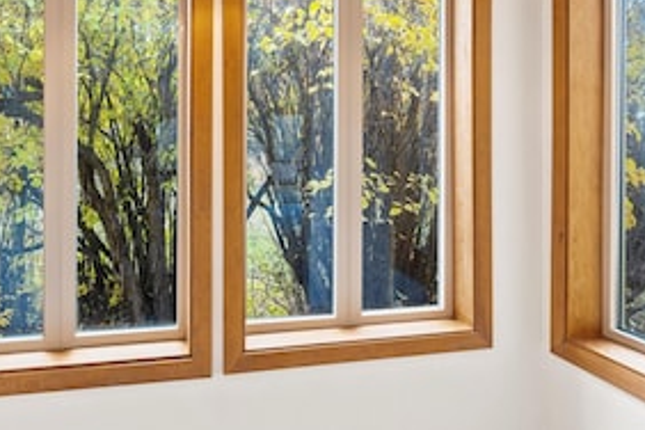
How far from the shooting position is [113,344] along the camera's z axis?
2415 millimetres

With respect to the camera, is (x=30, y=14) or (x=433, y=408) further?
(x=433, y=408)

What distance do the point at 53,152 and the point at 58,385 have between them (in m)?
0.73

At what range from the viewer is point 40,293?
92.4 inches

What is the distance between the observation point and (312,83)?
2583mm

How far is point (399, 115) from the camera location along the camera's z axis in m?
2.70

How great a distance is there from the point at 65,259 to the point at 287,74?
3.28ft

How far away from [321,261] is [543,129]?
96cm

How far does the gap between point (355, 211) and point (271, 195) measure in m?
0.33

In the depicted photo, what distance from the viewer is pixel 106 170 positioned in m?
2.38

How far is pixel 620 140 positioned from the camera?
255 centimetres

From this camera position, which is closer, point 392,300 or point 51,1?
point 51,1

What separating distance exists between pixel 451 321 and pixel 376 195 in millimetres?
560

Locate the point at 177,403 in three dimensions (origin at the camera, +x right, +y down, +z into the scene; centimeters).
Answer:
(-47, 60, 233)

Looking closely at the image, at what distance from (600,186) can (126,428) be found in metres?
1.82

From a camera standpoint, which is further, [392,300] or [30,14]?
[392,300]

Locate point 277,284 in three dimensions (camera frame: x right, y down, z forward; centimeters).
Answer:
(-17, 25, 261)

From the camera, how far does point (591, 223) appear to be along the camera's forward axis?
2624 mm

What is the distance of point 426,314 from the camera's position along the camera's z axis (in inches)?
110

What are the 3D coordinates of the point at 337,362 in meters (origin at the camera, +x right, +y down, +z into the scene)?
(0.05, 0.50, 2.50)

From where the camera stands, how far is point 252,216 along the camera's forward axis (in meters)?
2.54
